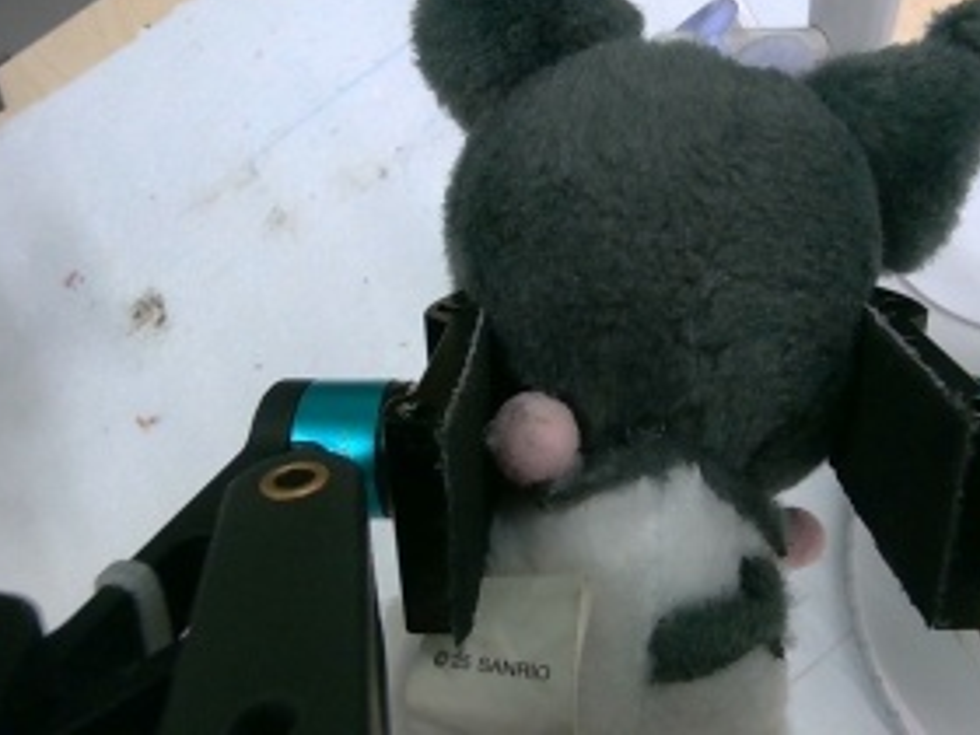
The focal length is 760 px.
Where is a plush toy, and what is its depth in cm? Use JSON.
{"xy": [694, 194], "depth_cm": 8.4}
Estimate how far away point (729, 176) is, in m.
0.084
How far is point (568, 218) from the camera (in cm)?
8.5
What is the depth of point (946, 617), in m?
0.077
